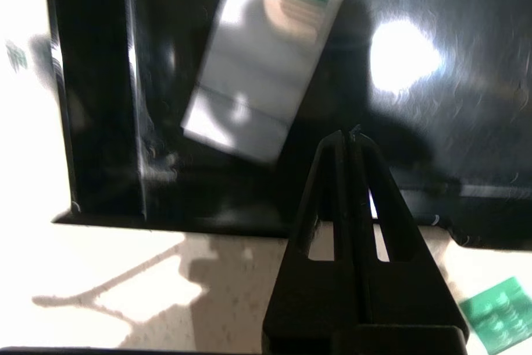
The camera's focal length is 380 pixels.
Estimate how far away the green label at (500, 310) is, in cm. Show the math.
Real size ≈ 2.4 cm
Edge pixels: (489, 288), (517, 343)
Size in pixels = sqrt((517 - 489)^2 + (343 - 288)^2) = 62 px
Depth = focal length * real size / size in pixels = 380 * 2.4 / 62 = 14.7 cm
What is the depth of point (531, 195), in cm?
14.8
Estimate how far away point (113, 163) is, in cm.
14.4
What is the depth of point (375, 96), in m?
0.143
